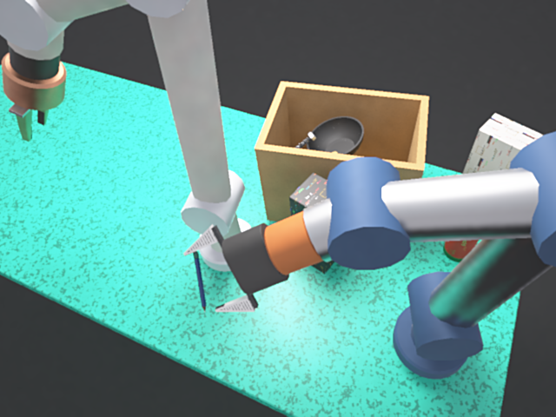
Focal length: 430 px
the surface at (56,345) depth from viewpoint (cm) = 152
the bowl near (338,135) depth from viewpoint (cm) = 89
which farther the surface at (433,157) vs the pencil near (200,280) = surface at (433,157)
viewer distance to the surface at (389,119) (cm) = 88
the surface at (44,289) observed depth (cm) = 89
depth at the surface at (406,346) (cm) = 72
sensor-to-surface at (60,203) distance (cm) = 103
